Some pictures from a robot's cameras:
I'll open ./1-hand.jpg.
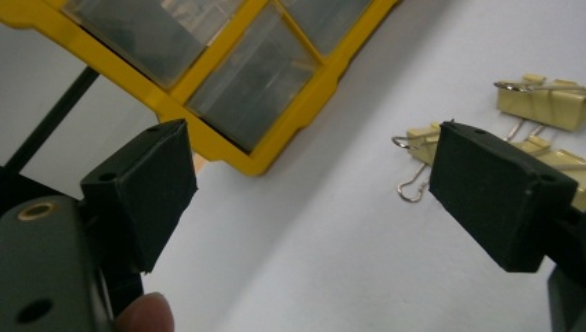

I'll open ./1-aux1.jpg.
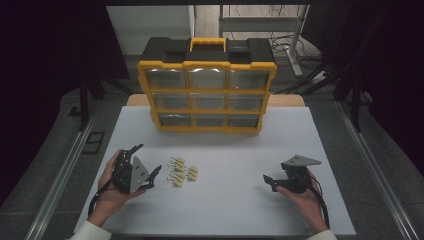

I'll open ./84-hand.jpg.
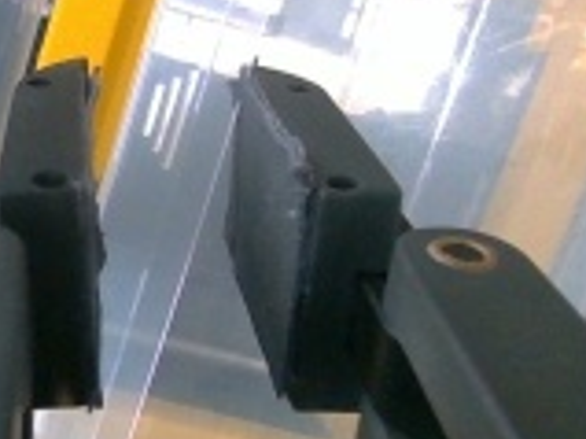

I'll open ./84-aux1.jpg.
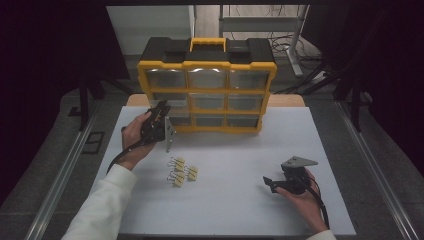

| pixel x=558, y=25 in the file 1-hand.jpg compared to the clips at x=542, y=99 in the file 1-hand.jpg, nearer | the clips at x=542, y=99 in the file 1-hand.jpg |
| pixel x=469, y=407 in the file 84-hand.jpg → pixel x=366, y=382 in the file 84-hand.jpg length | 1.0 in |
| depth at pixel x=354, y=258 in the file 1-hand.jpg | 7.9 in |
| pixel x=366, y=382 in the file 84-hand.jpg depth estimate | 3.7 in |
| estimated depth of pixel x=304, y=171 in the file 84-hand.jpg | 3.7 in |
